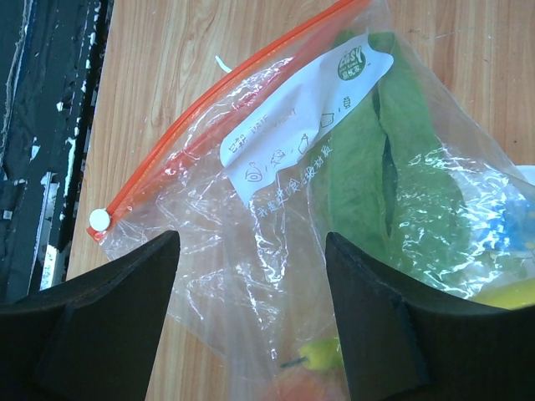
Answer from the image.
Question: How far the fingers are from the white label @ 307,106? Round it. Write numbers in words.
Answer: nine centimetres

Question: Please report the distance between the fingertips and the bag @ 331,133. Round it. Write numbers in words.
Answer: nine centimetres

